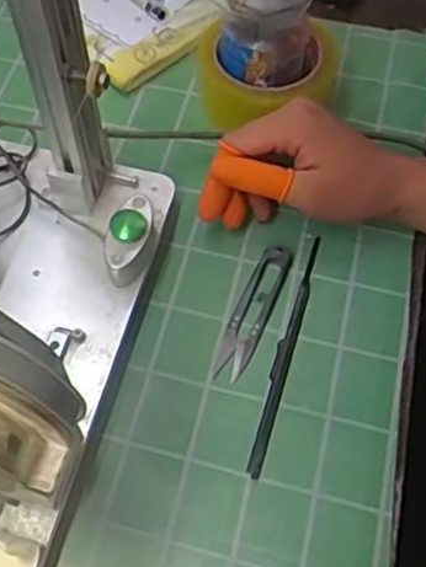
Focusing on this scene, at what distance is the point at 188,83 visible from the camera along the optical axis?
22.56 inches

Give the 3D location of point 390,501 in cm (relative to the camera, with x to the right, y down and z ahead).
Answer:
(10.1, 12.4, 43.1)

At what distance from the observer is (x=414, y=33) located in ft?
1.942

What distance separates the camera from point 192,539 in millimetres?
420

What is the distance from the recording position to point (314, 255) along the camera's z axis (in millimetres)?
503

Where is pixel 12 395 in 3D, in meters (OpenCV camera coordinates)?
(-0.075, 0.042, 0.269)

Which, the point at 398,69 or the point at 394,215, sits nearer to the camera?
the point at 394,215

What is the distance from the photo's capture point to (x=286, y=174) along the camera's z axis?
46.5cm

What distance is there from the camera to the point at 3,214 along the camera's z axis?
50.2cm

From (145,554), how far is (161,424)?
0.243ft

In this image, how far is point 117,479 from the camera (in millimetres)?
435

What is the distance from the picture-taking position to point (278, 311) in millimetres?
483

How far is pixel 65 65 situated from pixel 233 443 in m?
0.241

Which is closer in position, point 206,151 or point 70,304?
point 70,304

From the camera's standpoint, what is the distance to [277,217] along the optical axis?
50.6 centimetres

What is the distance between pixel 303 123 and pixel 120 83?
0.586ft

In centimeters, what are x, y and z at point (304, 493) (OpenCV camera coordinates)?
(5.2, 12.1, 43.1)

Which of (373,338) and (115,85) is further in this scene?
(115,85)

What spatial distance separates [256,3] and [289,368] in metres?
0.236

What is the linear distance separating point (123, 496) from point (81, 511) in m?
0.025

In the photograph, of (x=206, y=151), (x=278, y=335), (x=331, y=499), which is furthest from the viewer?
(x=206, y=151)

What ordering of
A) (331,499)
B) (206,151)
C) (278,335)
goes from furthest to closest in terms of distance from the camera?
(206,151) → (278,335) → (331,499)

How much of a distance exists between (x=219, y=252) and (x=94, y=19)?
238 mm
